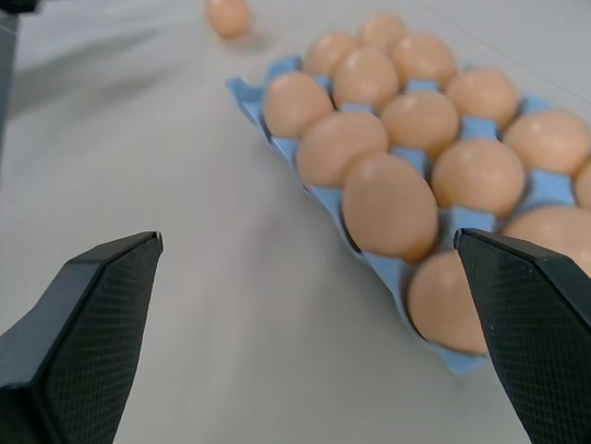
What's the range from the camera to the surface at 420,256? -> ~18.8 cm
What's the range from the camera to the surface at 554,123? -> ~21.1 cm
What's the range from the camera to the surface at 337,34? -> ~29.5 cm
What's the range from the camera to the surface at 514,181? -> ~19.3 cm
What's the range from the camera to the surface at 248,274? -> ~22.6 cm
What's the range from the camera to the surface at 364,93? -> ~26.3 cm
